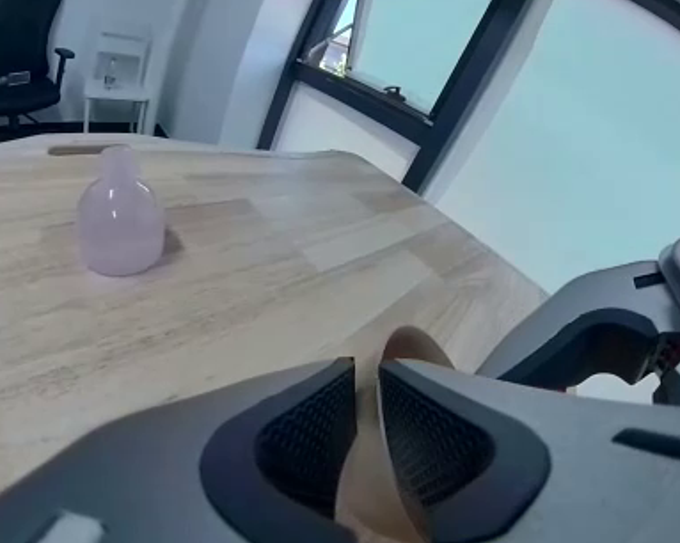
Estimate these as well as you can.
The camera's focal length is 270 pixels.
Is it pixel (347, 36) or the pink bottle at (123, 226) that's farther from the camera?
Pixel (347, 36).

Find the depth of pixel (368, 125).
107.1 cm.

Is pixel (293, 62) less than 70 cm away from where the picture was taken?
No.

